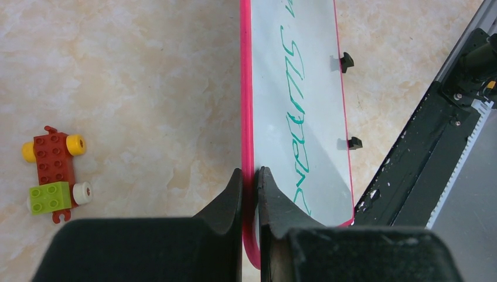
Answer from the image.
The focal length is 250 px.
<question>The writing at 296,117 within 1.6 in of the fingers' ends?</question>
<answer>no</answer>
